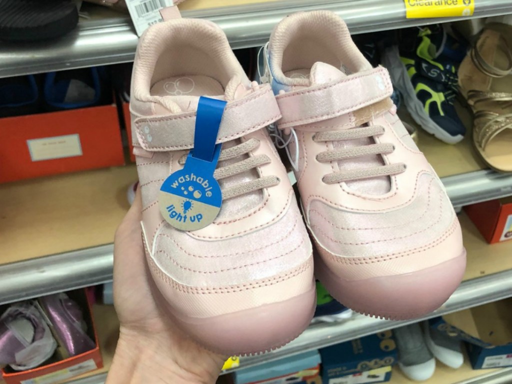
distance camera the navy and green sneaker at x=427, y=80
Use millimetres. Roughly is fine. 643
From where this photo was taken, how far away is the surface at x=59, y=52? Use millimetres. Roughly is fine. 454
From this vantage point, how far off is the surface at x=235, y=227? Use millimetres. Roughly is fine. 399
What's the distance between the surface at x=429, y=216 and the navy and green sneaker at x=427, y=80? Use millimetres. Roughly is fine. 271
Work out how far the surface at x=368, y=262 is from the camera's viewpoint. Use millimetres. Roughly is fine. 395
distance the surface at x=59, y=52 and the surface at x=368, y=262
Use millimetres. Roughly is fine. 245
How far away does the surface at x=429, y=216 sit from the point where this was shot? Use millimetres. Roughly is fine. 408
